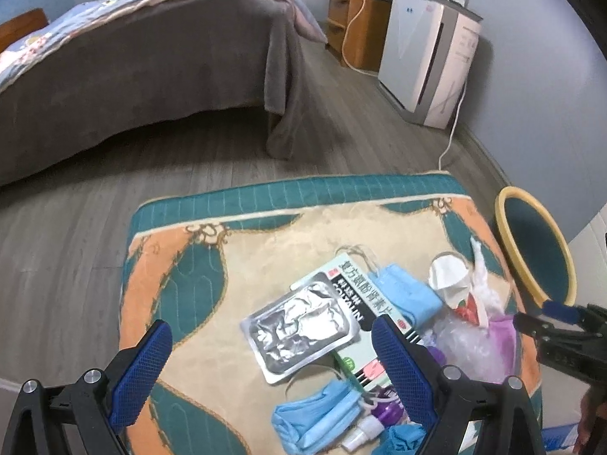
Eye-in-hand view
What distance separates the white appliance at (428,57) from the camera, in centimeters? 61.8 cm
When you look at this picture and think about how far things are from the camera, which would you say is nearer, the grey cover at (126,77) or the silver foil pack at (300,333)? The silver foil pack
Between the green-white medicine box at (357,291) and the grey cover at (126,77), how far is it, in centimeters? 72.9 cm
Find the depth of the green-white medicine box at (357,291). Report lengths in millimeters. 239 mm
